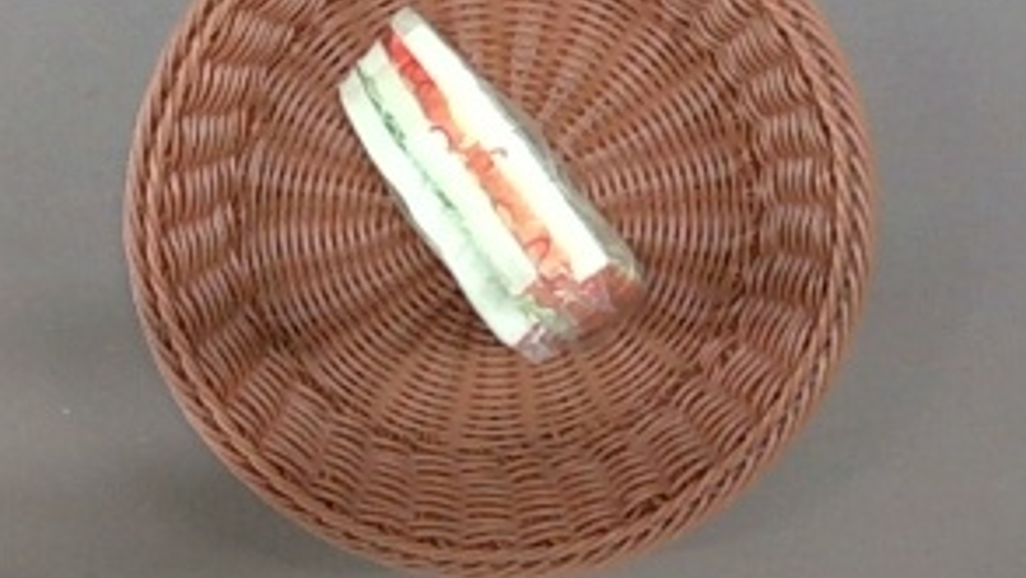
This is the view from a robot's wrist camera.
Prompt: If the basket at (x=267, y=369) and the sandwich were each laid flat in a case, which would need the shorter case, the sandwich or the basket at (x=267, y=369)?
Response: the sandwich

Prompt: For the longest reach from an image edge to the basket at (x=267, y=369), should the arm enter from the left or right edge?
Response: right

